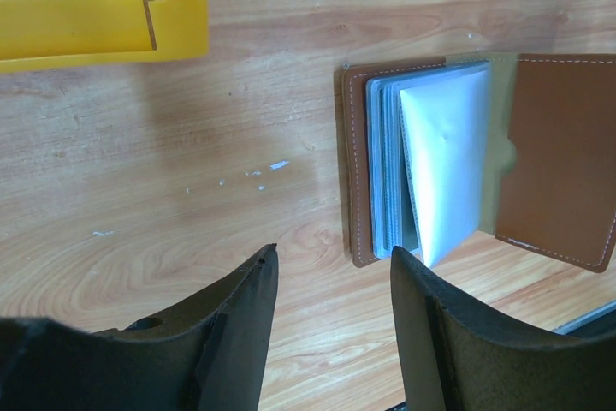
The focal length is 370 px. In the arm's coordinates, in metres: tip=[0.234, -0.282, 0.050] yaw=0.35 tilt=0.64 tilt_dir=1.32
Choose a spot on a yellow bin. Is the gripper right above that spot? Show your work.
Yellow bin: pixel (29, 34)
Spot straight below the gripper: (300, 214)
Offset right in the image ~ -0.083 m
Offset up in the image ~ 0.076 m
Image right, in the arm's axes = (cos(yaw), sin(yaw)) = (cos(0.35), sin(0.35)) = (0.939, 0.343)
Image up, in the arm's axes = (-sin(yaw), cos(yaw)) = (-0.343, 0.939)
Move = offset right * image right + offset up * image up = -0.083 * (0.939, 0.343) + 0.076 * (-0.343, 0.939) = (-0.104, 0.043) m
Goal = tip + move = (0.234, -0.282) + (-0.104, 0.043) = (0.130, -0.239) m
Distance to move = sqrt((-0.104)**2 + 0.043**2) = 0.113 m
Lined up (within 0.02 m)? 0.113 >= 0.02, so no
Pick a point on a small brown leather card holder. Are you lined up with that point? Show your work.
Small brown leather card holder: pixel (576, 102)
Spot straight below the gripper: (300, 214)
Offset right in the image ~ 0.124 m
Offset up in the image ~ 0.056 m
Image right, in the arm's axes = (cos(yaw), sin(yaw)) = (cos(0.35), sin(0.35)) = (0.939, 0.343)
Image up, in the arm's axes = (-sin(yaw), cos(yaw)) = (-0.343, 0.939)
Move = offset right * image right + offset up * image up = 0.124 * (0.939, 0.343) + 0.056 * (-0.343, 0.939) = (0.097, 0.095) m
Goal = tip + move = (0.234, -0.282) + (0.097, 0.095) = (0.331, -0.187) m
Distance to move = sqrt(0.097**2 + 0.095**2) = 0.136 m
Lined up (within 0.02 m)? 0.136 >= 0.02, so no
